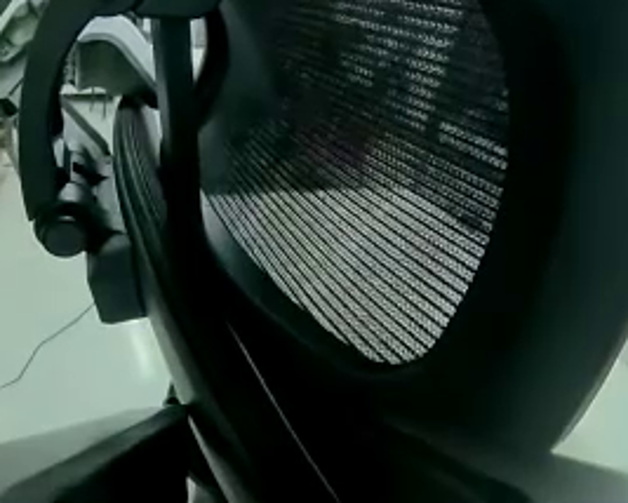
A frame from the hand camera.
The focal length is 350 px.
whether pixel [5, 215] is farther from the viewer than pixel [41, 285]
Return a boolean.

true

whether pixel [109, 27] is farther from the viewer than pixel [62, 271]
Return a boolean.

false

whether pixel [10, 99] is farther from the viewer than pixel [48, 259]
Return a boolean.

false

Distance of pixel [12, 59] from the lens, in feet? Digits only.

0.6

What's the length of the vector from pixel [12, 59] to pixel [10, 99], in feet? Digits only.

0.1

